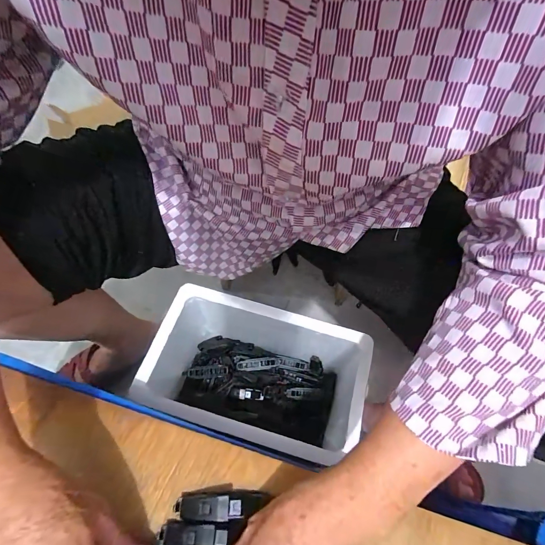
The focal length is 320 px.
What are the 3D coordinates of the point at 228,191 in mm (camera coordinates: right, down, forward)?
(-44, -81, 333)

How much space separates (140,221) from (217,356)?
28.1 centimetres

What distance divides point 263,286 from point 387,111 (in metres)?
0.58

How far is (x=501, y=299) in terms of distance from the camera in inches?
7.62

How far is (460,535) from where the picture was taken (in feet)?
0.87

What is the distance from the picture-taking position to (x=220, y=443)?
0.30m

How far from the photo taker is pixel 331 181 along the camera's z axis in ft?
0.74

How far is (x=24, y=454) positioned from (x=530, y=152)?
13.73 inches

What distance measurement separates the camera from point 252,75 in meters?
0.20

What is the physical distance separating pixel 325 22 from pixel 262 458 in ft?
1.06

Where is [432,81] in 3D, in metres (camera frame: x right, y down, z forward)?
(0.086, -0.102, 0.178)

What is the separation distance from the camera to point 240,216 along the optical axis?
369 mm

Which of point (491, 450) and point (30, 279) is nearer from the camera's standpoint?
point (491, 450)

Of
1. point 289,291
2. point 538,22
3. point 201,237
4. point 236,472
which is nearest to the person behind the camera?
point 538,22

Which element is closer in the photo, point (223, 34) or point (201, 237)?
point (223, 34)

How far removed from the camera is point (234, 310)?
1.733 ft

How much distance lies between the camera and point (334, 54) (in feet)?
0.58

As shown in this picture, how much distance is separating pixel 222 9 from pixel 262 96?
45mm

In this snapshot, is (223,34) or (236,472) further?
(236,472)

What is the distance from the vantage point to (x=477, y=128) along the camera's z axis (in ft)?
0.59

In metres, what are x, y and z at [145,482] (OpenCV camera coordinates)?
(-0.112, 0.186, 0.281)

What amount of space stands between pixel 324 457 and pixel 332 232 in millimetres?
277

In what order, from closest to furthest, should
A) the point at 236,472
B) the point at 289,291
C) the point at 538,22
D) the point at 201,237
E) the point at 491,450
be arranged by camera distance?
the point at 538,22
the point at 491,450
the point at 236,472
the point at 201,237
the point at 289,291
